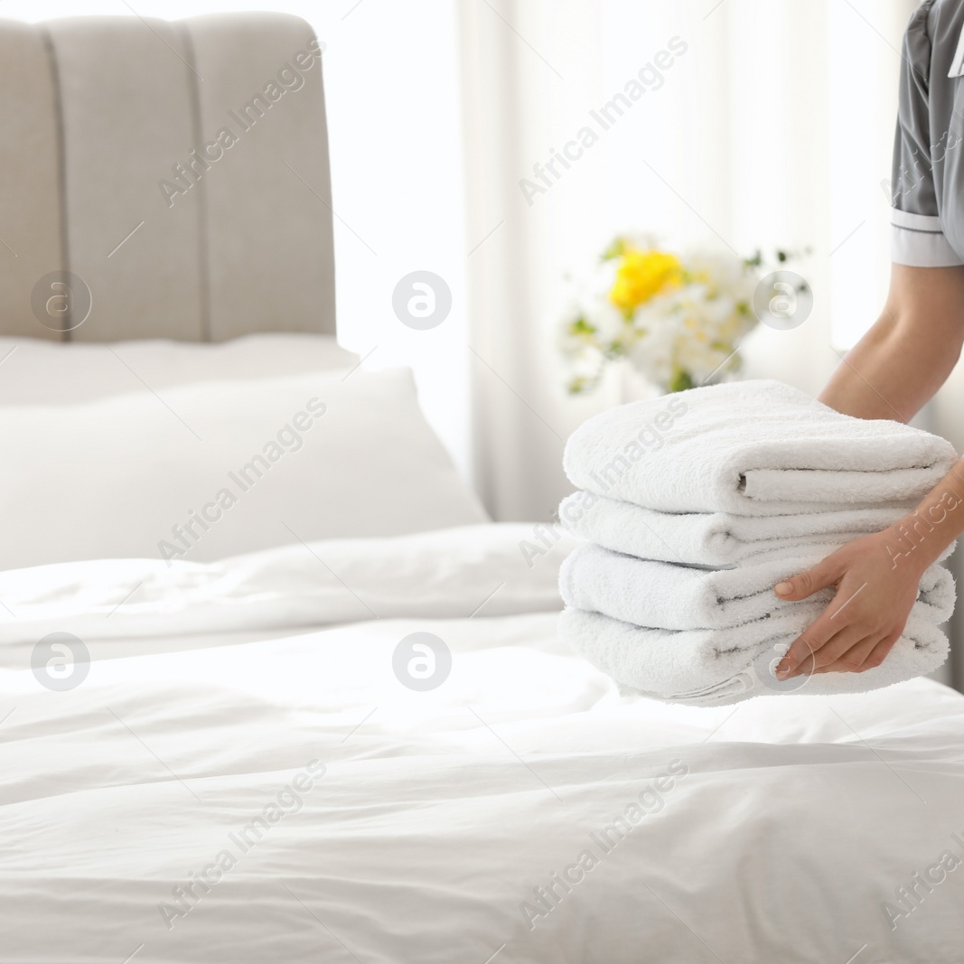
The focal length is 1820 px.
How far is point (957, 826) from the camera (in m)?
1.424
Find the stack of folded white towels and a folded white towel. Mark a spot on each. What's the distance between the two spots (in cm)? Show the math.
Stack of folded white towels: pixel (733, 538), depth ≈ 145.6 cm
Folded white towel: pixel (752, 454), depth ≈ 143.2 cm
Difference in the image plane ≈ 6.8 cm
Depth difference = 145.6 − 143.2 = 2.4 cm
Straight-line distance = √(difference in the image plane² + depth difference²) = √(6.8² + 2.4²) = 7.2 cm
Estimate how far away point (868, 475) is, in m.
1.479
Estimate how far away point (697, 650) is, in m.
1.433
